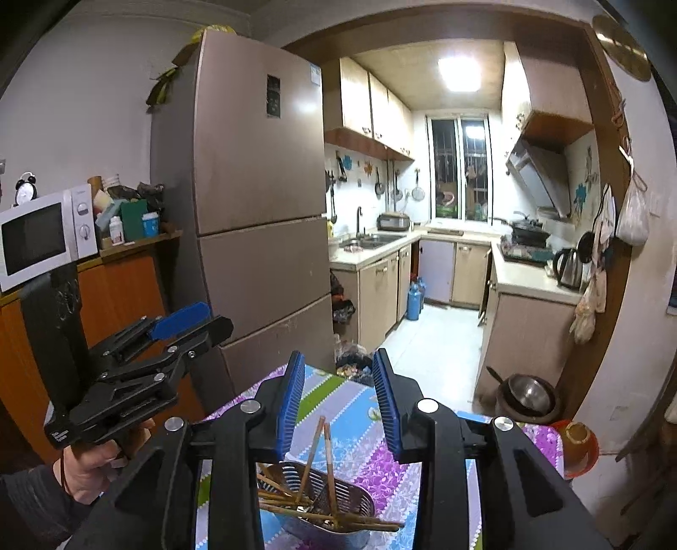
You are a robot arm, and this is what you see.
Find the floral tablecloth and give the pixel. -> (351, 427)
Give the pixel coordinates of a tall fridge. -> (254, 211)
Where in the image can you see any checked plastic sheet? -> Can't see any checked plastic sheet
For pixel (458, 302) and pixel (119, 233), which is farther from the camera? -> pixel (458, 302)
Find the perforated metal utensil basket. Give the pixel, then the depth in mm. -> (339, 497), 262 mm
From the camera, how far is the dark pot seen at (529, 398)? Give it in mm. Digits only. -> 997
